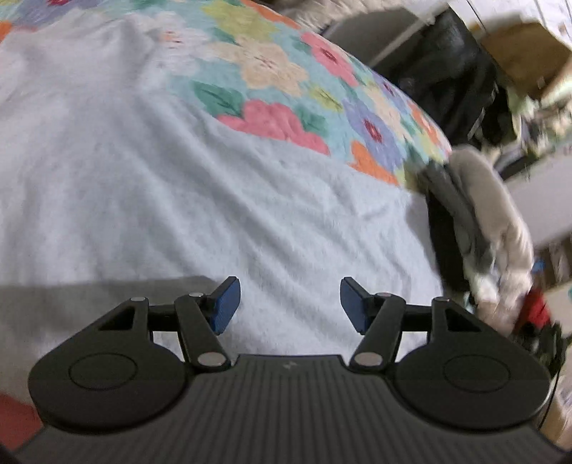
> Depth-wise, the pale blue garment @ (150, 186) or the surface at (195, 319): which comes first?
the surface at (195, 319)
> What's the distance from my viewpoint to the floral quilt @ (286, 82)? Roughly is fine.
0.34 m
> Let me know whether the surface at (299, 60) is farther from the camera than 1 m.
no
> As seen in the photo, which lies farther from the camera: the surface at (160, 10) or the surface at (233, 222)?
the surface at (160, 10)
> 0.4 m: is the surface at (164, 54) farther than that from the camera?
no
